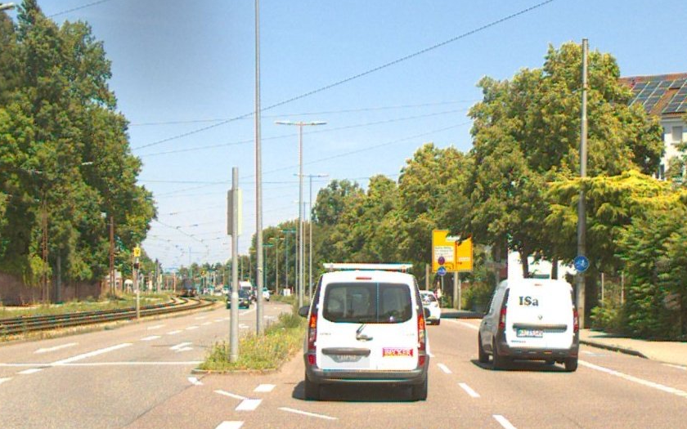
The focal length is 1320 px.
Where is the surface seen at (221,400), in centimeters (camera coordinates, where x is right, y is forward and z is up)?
(-167, 1809, -244)

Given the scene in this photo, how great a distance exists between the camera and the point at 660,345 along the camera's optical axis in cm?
3643

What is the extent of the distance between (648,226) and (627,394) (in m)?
24.7

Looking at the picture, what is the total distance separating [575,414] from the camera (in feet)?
53.6

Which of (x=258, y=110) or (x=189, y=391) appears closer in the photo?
(x=189, y=391)

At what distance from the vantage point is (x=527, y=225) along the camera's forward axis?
7741cm

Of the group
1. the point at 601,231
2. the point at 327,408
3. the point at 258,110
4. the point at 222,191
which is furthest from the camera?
the point at 601,231

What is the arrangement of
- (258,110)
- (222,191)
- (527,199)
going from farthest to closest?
(527,199), (258,110), (222,191)

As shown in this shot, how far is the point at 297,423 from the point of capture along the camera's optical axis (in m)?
15.1

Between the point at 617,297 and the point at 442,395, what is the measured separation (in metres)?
30.5

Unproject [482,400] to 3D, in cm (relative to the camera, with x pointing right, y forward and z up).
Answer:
(194, 1834, -249)

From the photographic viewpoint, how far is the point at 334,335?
17.7 metres

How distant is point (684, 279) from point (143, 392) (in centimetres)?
2494

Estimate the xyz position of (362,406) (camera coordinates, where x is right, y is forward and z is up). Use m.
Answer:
(0.25, 17.31, -2.41)

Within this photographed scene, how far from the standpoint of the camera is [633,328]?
43877 millimetres

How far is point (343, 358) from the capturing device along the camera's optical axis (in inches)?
697

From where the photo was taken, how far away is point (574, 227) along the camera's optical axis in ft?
174

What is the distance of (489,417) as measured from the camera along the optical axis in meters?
15.8

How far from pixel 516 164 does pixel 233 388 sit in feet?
192

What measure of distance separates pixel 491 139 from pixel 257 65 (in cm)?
4855

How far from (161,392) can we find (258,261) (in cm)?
1247

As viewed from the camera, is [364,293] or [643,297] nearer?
[364,293]

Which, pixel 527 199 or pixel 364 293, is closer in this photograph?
pixel 364 293
